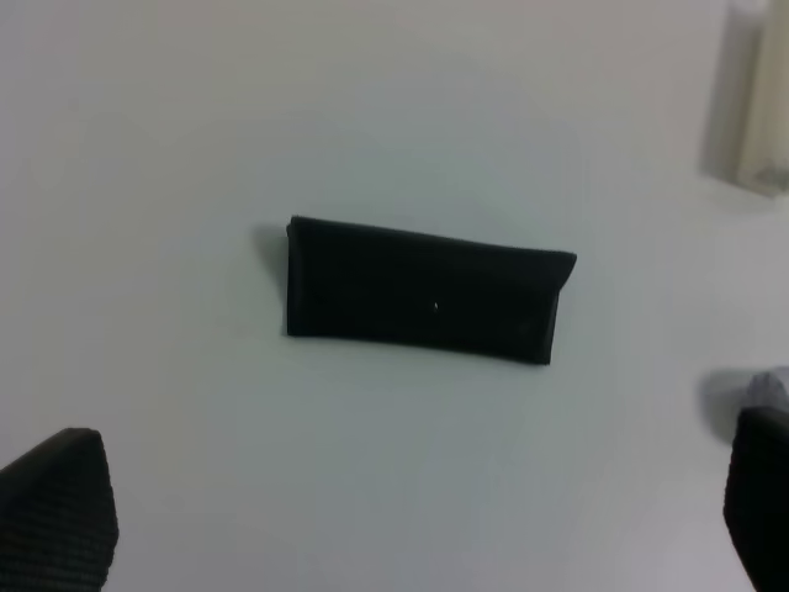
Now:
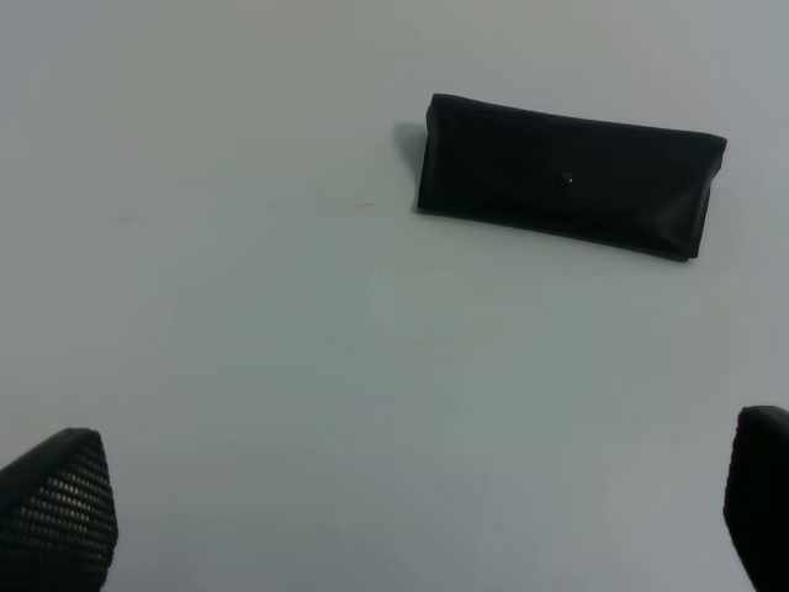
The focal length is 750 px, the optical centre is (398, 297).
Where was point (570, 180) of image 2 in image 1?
[436, 301]
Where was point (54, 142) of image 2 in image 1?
out of view
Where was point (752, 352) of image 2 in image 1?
[598, 451]
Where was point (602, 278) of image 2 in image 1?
[469, 390]
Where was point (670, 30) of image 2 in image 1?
[521, 85]
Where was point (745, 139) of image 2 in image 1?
[592, 218]
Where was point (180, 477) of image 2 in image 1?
out of view
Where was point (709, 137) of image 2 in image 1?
[560, 254]
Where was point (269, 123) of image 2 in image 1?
[110, 236]
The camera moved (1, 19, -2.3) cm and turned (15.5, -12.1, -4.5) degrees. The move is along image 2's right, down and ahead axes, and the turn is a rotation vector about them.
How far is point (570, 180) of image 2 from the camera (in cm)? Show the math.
In image 1: (436, 301)
Lens distortion: small
Without the rotation = (436, 301) rotated by (-15.5, 12.1, 4.5) degrees = (596, 524)
Shift in y = 524 − 180 = 344 px
Pixels from centre = 524 − 297 = 227 px
Depth = (focal length × move down − pixels from centre × move ahead) ÷ shift = (750 × 19 − 227 × (-2.3)) ÷ 344 = (14250 − (-522.1)) ÷ 344 = 14772.1 ÷ 344 = 42.9 cm
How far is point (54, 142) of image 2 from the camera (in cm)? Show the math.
In image 1: out of view, so can't triangulate
Depth ≈ 47.8 cm
